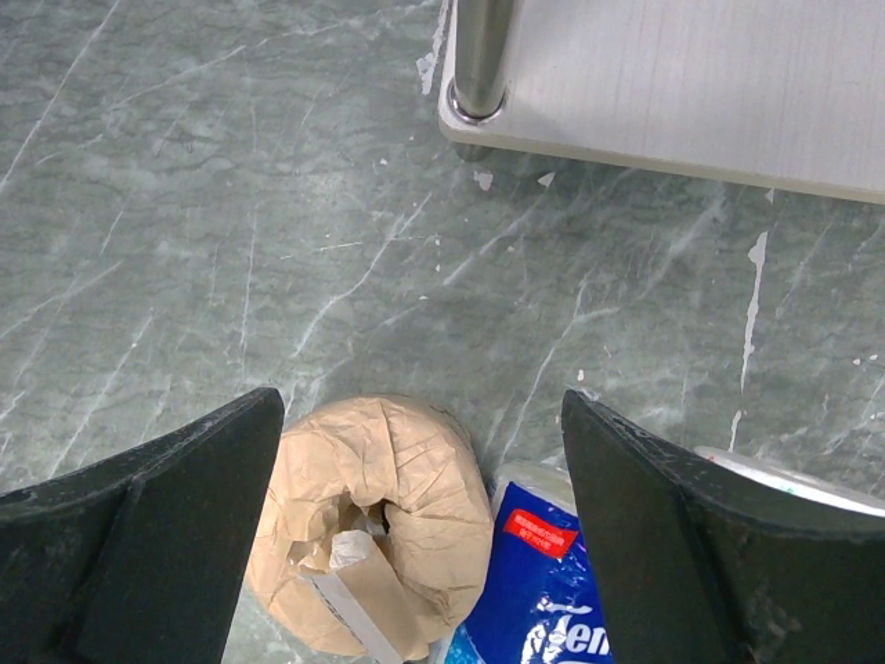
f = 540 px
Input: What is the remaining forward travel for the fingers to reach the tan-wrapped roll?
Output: 1.9 cm.
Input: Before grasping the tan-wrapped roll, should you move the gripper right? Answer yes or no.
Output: No.
